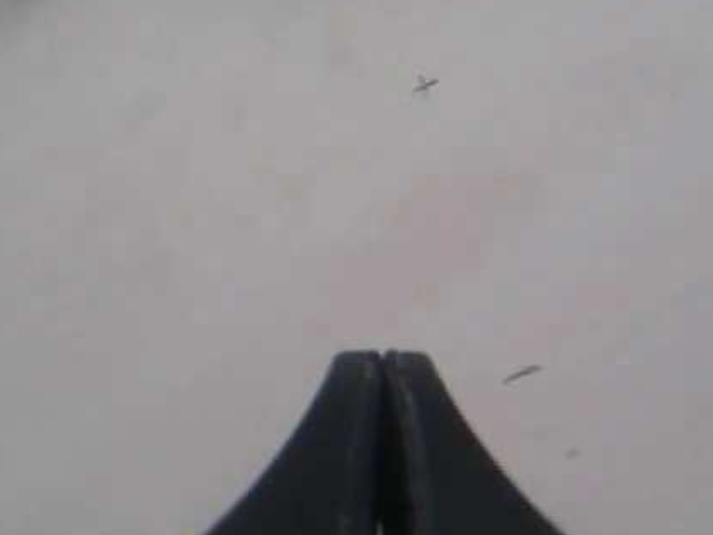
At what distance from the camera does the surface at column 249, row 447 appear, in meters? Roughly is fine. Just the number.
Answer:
0.30
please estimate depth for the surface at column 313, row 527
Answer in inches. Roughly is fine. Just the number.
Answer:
3
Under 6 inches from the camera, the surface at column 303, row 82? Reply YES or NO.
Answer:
NO
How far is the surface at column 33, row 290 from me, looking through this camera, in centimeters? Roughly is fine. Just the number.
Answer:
30
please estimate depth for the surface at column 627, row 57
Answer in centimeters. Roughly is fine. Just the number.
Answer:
28
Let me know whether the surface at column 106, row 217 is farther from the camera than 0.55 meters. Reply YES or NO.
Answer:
NO
